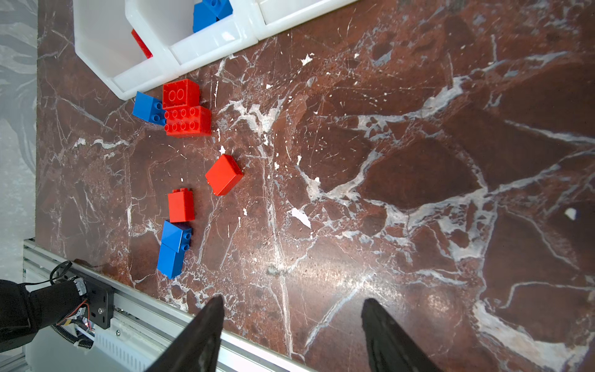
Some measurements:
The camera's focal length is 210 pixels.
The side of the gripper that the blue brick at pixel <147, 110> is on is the left.
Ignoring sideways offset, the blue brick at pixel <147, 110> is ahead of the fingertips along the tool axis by 9.4in.
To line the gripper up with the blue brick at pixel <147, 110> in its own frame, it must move 1.8in up.
